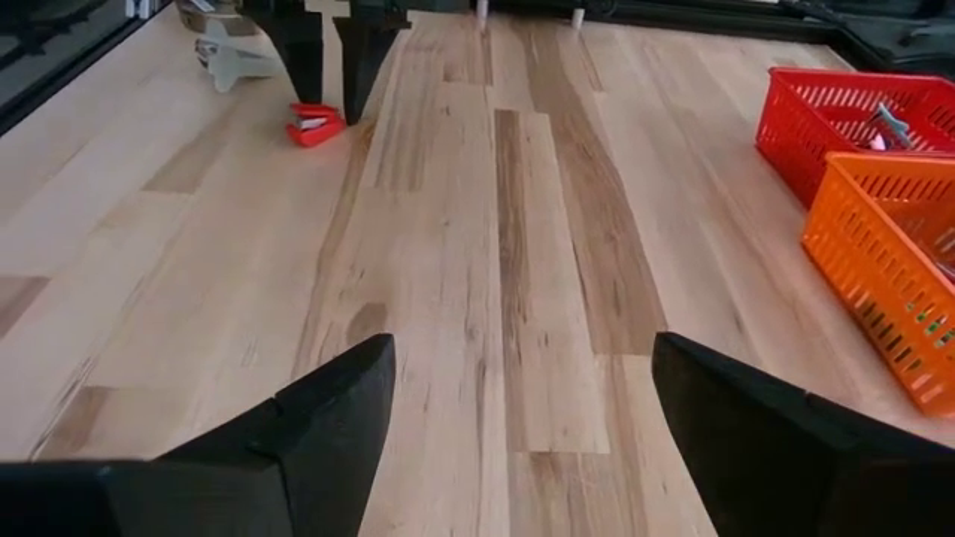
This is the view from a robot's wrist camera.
**Question:** Quick one, camera's view: which side of the red stapler is closer to the gripper, left or right?
**Answer:** right

**Question:** Should an alarm that triggers when the red stapler is left of the gripper in the camera view stay silent?
**Answer:** no

**Question:** If a spotlight crossed the photo starting at the right edge, would it light the orange basket @ <881, 223> after or before lighting the centre?
**Answer:** before

